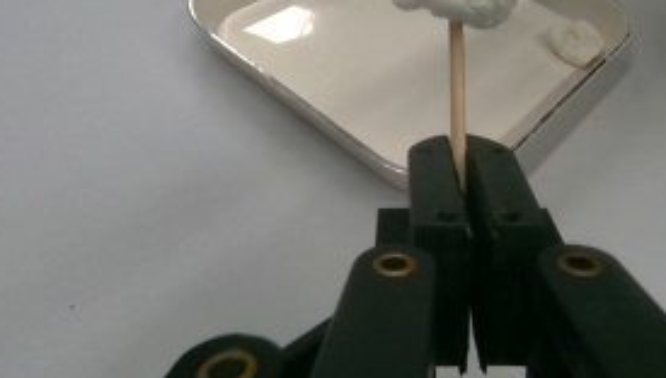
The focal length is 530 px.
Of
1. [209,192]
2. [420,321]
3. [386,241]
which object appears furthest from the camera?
[209,192]

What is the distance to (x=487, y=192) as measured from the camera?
80 millimetres

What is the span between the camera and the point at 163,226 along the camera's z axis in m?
0.174

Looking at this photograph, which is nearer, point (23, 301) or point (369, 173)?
point (23, 301)

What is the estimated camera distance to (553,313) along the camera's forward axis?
61 mm

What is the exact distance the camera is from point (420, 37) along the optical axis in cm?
22.9

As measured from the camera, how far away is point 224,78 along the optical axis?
0.216m

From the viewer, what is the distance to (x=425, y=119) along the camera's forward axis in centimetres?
19.8

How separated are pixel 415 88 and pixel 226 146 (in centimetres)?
7.7

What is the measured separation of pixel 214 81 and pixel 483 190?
0.157 meters

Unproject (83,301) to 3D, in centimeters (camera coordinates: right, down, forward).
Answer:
(-6.9, 3.1, 15.9)

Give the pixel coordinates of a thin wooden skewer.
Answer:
(456, 76)

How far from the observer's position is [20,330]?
155mm

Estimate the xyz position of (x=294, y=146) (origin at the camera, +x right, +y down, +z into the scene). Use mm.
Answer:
(-13, -16, 193)

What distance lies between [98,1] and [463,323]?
237 mm

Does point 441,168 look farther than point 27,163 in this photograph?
No

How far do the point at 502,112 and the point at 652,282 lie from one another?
0.082m

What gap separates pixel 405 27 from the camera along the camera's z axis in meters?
0.233
